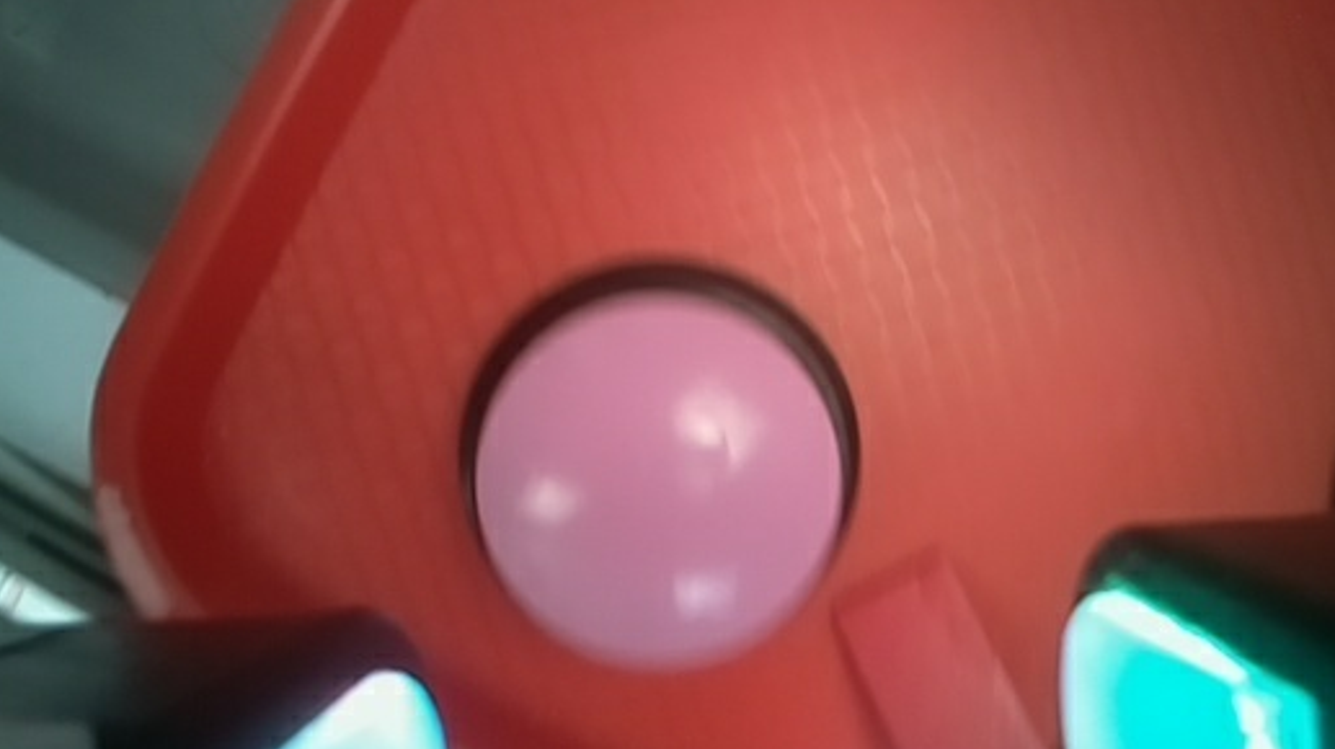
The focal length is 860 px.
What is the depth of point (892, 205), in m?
0.198
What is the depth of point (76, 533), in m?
0.181
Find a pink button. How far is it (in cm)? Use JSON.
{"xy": [662, 497], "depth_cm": 16.0}
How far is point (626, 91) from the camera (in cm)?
19.1
